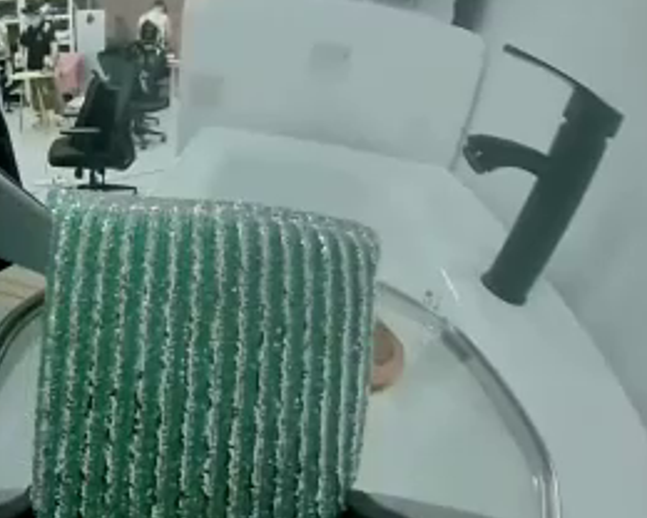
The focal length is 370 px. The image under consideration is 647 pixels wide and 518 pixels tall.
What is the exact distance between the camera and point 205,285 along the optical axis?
3.53 inches

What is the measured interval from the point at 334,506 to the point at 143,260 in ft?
0.270

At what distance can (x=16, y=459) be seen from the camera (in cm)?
11.7

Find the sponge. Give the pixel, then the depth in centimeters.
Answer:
(197,419), 8.1 centimeters

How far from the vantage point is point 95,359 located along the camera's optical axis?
7.4cm

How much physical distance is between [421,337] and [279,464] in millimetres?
228

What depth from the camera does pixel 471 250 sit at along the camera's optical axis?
1.412 feet

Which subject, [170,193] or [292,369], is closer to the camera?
[292,369]

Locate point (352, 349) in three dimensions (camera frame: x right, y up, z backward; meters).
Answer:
(0.008, -0.024, -0.101)

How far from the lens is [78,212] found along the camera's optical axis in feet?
0.268

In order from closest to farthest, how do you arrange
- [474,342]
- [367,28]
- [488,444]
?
[488,444], [474,342], [367,28]

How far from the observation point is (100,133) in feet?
7.848

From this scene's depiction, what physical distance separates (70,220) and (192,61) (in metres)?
0.637

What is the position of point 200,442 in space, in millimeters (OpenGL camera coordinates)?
(-27, -44, -80)

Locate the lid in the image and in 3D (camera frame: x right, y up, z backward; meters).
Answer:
(481, 419), at (0.109, -0.101, -0.243)

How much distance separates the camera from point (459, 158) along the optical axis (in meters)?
0.703

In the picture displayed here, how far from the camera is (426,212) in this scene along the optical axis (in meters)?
0.503

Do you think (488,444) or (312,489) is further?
(488,444)

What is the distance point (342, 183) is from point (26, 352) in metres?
0.461
